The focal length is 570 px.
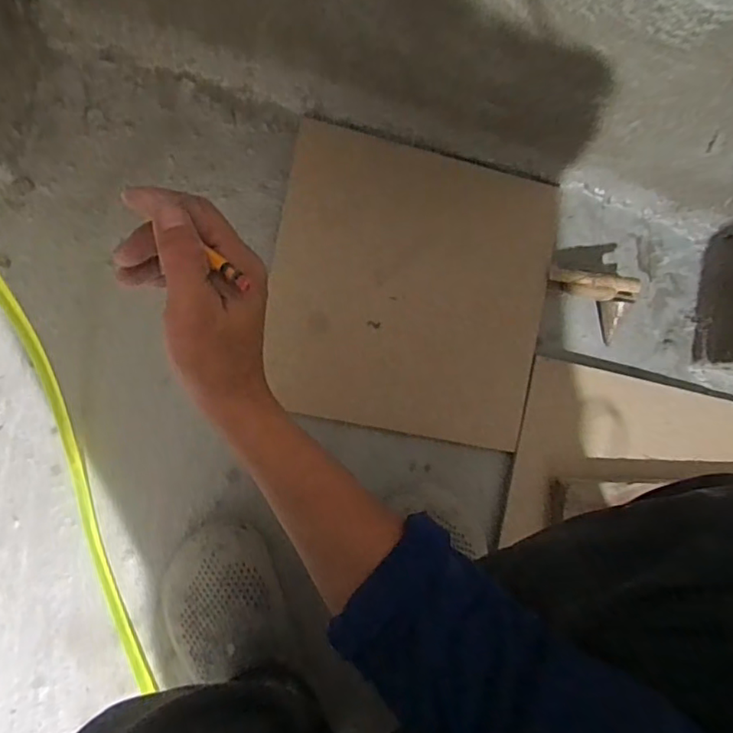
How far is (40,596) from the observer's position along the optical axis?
1.737 feet

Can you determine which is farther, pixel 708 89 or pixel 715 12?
pixel 708 89

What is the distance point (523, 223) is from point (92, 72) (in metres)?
0.449

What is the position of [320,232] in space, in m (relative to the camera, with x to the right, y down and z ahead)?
(-0.045, -0.134, 0.565)

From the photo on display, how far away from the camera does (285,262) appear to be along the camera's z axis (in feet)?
1.832

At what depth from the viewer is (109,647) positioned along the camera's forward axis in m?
0.538

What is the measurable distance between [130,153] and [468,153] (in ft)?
1.099

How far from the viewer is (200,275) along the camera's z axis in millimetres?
292

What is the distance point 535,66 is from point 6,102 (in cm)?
43.5

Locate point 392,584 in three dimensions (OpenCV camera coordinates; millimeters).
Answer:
(15, 124, 322)

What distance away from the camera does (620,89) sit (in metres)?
0.441

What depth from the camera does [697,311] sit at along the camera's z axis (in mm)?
645

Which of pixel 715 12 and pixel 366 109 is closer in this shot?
pixel 715 12

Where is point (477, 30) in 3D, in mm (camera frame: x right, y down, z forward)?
(82, -247, 417)

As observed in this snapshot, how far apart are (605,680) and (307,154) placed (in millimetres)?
499

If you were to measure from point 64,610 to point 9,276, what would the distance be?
317mm

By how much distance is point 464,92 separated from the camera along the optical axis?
49.9 centimetres

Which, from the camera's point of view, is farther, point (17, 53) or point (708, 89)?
point (17, 53)

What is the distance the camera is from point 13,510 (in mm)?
526

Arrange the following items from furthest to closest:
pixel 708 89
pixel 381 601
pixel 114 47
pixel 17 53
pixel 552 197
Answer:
pixel 552 197
pixel 114 47
pixel 17 53
pixel 708 89
pixel 381 601

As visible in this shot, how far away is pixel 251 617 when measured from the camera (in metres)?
0.508

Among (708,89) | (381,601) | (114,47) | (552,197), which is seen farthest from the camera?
(552,197)

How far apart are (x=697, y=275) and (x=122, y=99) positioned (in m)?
0.635
